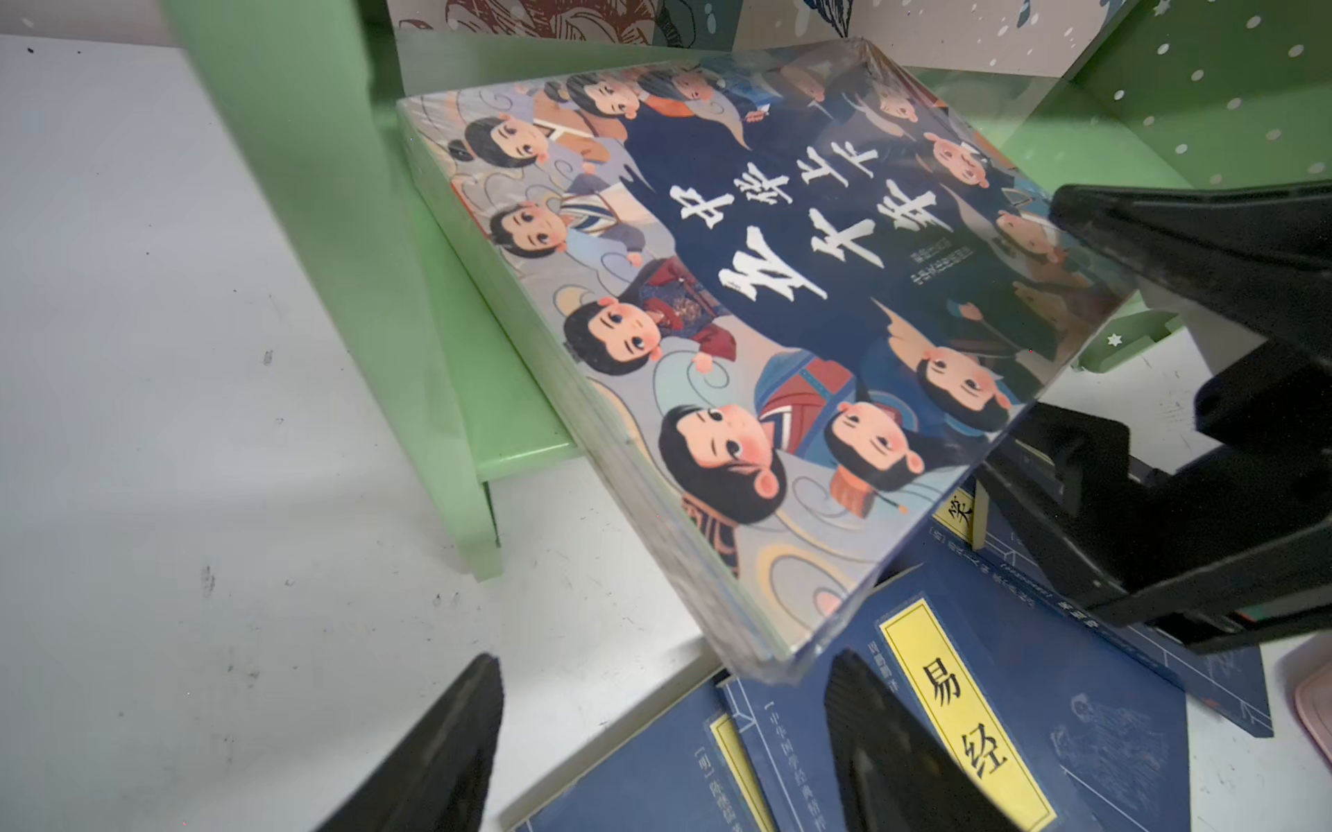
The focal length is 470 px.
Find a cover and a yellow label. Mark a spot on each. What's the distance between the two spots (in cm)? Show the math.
Cover: at (788, 290), depth ≈ 14.4 cm
Yellow label: at (968, 726), depth ≈ 21.5 cm
Offset across the image ≈ 19.9 cm
Depth offset = 21.5 - 14.4 = 7.1 cm
Total distance = √(offset across the image² + depth offset²) = √(19.9² + 7.1²) = 21.1 cm
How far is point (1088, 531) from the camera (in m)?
0.149
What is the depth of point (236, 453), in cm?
22.3
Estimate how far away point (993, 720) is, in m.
0.217
